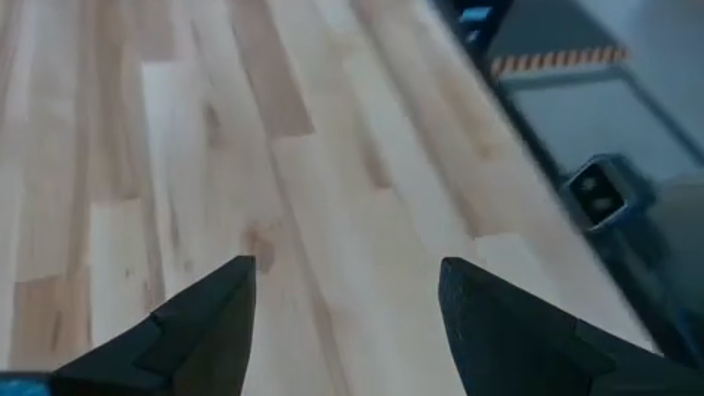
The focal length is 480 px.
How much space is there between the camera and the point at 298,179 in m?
0.372

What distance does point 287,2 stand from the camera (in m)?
0.508

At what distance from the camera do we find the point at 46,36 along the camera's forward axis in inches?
15.99

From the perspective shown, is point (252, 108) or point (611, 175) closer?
point (611, 175)

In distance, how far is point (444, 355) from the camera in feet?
1.031

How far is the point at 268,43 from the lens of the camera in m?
0.460

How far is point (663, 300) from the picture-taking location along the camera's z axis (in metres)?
0.362

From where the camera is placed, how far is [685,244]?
62.5 cm

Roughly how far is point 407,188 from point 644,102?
202.3 centimetres

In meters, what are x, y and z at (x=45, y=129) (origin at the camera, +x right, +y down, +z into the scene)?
(-0.237, -0.053, 0.349)

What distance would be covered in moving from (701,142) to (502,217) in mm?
1979

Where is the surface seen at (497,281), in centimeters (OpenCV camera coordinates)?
(2.8, 1.6, 9.6)

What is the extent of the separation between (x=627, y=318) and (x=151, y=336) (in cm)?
37.9

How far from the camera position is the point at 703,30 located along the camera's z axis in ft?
8.166

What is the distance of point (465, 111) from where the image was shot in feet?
1.507

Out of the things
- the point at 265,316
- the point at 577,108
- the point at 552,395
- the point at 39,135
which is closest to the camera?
the point at 552,395

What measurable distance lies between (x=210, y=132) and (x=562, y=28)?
2.262 metres

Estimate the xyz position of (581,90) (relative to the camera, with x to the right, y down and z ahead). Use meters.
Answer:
(0.911, -0.428, 1.981)

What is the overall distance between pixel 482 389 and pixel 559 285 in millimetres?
304

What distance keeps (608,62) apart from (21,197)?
2342 millimetres

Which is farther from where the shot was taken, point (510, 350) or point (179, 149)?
point (179, 149)

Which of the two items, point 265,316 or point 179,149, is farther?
point 179,149

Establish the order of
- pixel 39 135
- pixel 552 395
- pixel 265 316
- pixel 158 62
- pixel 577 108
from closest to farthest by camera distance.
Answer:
pixel 552 395
pixel 265 316
pixel 39 135
pixel 158 62
pixel 577 108
